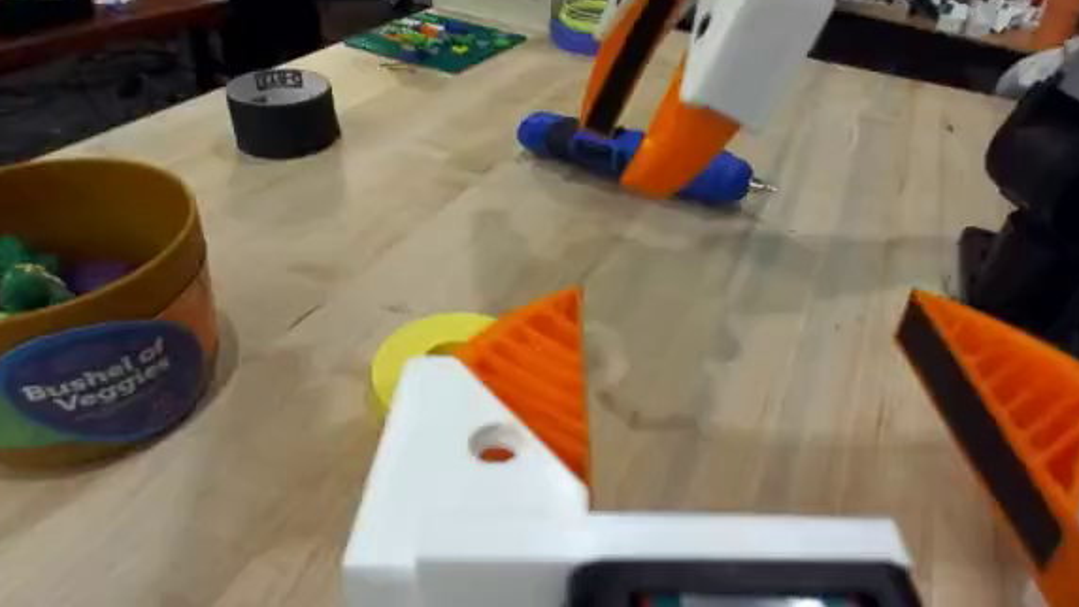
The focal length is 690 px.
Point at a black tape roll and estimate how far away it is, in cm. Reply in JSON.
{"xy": [280, 98], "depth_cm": 57.4}
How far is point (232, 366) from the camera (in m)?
0.381
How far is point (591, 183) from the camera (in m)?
0.587
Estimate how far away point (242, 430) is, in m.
0.347
